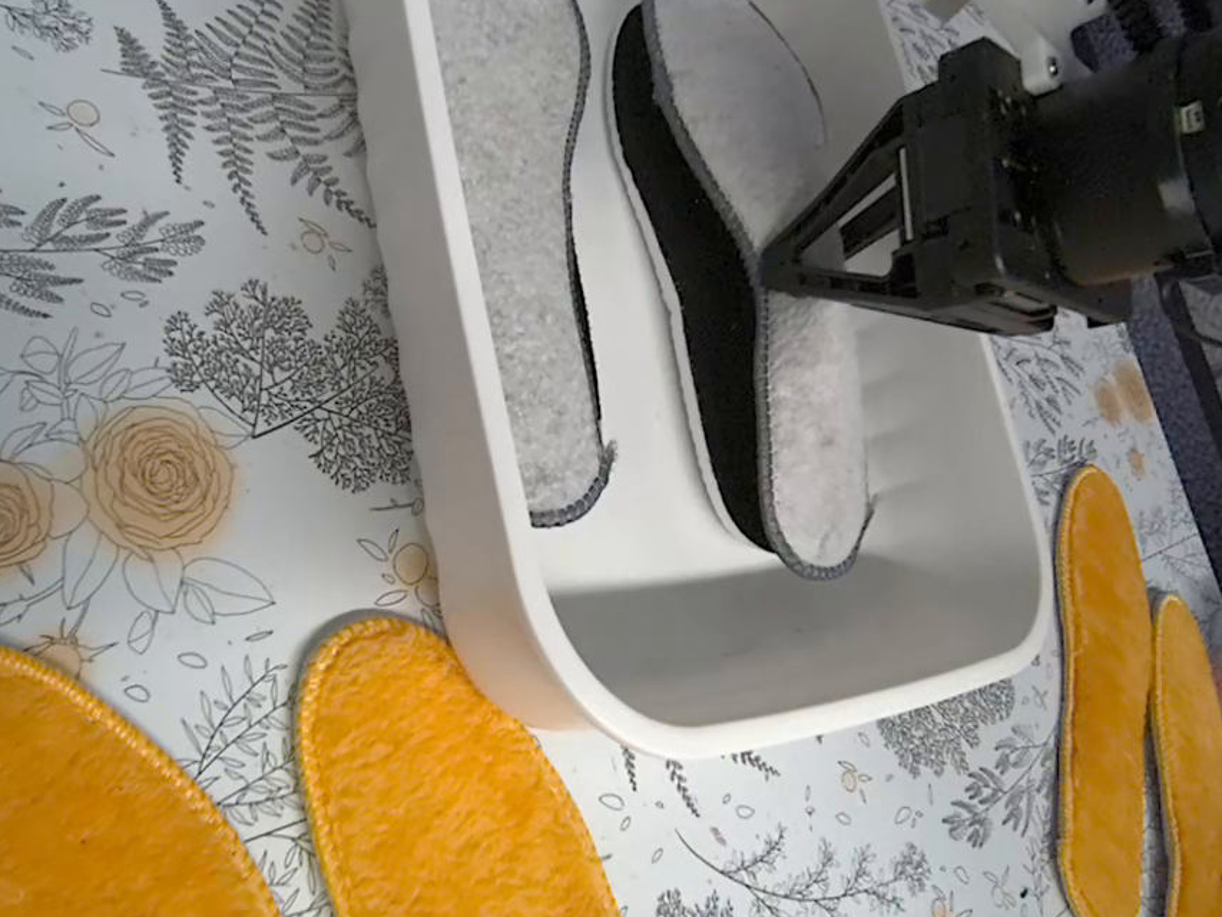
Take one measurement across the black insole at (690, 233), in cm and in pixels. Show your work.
Real size: about 18.8 cm
Opposite edges: (628, 17), (760, 472)
Size in the image = sqrt((760 - 628)^2 + (472 - 17)^2) = 474 px
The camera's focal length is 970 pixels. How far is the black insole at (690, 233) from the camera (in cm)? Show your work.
Depth = focal length * real size / size in the image = 970 * 18.8 / 474 = 38.5 cm
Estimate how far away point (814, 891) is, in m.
0.35
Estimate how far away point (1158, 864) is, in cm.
47.7
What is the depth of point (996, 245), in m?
0.26
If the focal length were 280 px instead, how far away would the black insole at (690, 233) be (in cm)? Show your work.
Depth = focal length * real size / size in the image = 280 * 18.8 / 474 = 11.1 cm
